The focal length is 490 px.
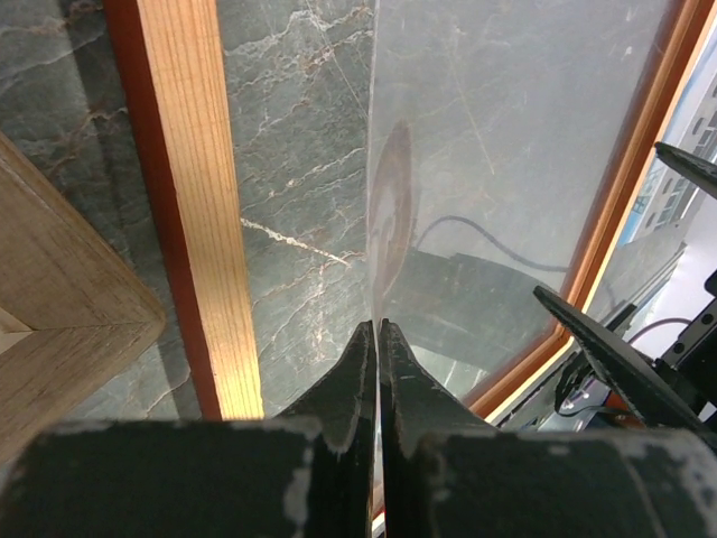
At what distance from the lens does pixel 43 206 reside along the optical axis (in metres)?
0.08

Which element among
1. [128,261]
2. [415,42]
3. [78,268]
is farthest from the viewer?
[415,42]

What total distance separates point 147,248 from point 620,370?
0.19m

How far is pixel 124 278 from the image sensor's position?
101 millimetres

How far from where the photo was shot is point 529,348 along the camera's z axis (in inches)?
16.04

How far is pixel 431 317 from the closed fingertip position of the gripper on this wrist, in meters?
0.11

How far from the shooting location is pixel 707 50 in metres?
0.35

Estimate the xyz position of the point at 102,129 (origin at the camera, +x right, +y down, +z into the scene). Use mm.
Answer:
(-55, -30, 107)

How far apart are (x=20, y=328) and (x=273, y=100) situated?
7.9 centimetres

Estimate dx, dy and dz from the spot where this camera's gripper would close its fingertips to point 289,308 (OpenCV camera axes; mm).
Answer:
(-31, -5, 28)

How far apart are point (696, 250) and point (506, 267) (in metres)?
0.68

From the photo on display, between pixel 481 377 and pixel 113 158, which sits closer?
pixel 113 158

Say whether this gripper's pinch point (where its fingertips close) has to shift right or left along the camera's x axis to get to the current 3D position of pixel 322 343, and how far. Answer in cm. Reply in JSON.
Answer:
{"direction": "left", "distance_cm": 2.1}

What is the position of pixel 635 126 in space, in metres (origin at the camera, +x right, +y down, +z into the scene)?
(0.184, -0.095, 0.311)

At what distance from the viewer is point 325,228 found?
0.17 metres

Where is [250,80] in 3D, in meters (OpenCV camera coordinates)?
(-0.027, -0.047, 0.124)

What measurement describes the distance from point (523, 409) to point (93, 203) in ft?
1.63

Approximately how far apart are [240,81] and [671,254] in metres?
0.79

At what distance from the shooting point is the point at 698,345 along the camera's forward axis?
0.757 ft

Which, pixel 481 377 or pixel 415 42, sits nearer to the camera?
pixel 415 42

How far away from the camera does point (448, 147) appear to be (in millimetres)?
194

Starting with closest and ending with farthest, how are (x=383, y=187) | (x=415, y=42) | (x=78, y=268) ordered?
(x=78, y=268) < (x=415, y=42) < (x=383, y=187)

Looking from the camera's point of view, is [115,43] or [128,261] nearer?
[115,43]

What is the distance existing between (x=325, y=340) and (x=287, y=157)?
0.282 feet

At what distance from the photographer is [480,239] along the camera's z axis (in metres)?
0.25

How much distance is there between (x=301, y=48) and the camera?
12.9 cm

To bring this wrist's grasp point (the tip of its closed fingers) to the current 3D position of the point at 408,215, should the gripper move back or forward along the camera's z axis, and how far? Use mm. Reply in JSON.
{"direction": "forward", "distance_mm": 49}
